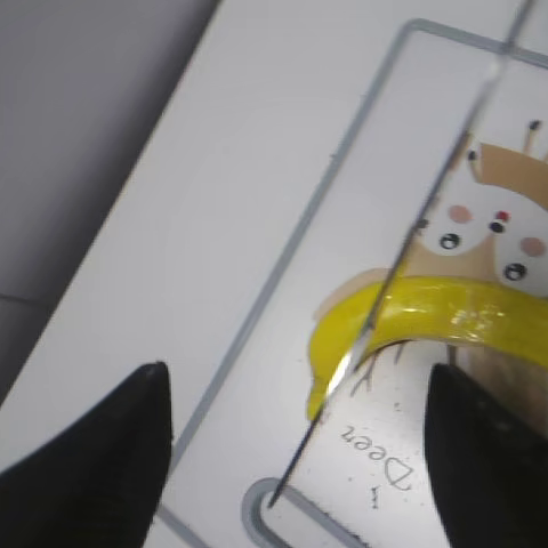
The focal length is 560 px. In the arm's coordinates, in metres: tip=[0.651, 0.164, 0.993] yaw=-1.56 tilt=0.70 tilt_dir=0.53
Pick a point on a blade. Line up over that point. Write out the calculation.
Blade: at (477, 111)
Where the gripper would land: (440, 400)
Offset right in the image ≈ 0.031 m
Offset up in the image ≈ 0.164 m
Image right, in the arm's axes = (cos(yaw), sin(yaw)) = (cos(-1.56), sin(-1.56)) = (0.011, -1.000)
Image up, in the arm's axes = (-sin(yaw), cos(yaw)) = (1.000, 0.011)
Move = offset right × image right + offset up × image up = 0.031 × (0.011, -1.000) + 0.164 × (1.000, 0.011) = (0.164, -0.029) m
New position = tip + move = (0.651, 0.164) + (0.164, -0.029) = (0.815, 0.135) m
Distance to move = √(0.164² + (-0.029)²) = 0.167 m
Lined up before moving (within 0.02 m)? 0.167 ≥ 0.02, so no
